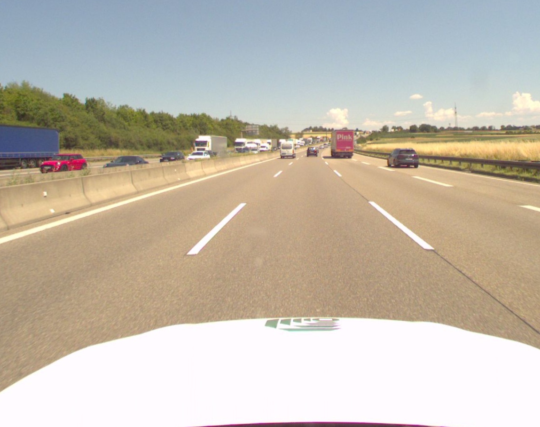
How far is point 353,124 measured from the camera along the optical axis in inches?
2376

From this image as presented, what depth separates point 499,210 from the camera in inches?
414

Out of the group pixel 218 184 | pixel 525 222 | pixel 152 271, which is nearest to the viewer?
pixel 152 271

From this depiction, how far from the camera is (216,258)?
6553 mm

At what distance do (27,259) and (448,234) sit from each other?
6.60 metres

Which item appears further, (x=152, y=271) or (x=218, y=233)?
(x=218, y=233)

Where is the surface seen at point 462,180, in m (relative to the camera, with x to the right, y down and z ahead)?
(8.56, -1.46, 19.71)

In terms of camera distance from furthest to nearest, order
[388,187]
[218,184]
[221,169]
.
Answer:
[221,169] → [218,184] → [388,187]

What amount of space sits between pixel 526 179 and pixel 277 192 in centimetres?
1171

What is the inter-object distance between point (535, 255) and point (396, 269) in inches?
86.4

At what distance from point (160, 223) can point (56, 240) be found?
211cm

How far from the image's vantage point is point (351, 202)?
1249 centimetres

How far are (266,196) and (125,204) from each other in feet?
13.7

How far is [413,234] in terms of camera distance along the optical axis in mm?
7917

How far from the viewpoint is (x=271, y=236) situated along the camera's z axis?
8098mm

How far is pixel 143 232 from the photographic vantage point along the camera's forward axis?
8.67 meters

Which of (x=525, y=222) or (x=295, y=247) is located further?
(x=525, y=222)

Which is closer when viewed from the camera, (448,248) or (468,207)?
(448,248)

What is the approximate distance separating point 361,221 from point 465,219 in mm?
2199

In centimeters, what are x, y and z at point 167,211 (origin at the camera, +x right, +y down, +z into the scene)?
(-245, -8, 1133)

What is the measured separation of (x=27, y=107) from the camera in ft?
220

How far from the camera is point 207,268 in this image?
19.6 ft

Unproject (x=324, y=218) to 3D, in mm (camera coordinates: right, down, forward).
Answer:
(1207, 74, 9826)
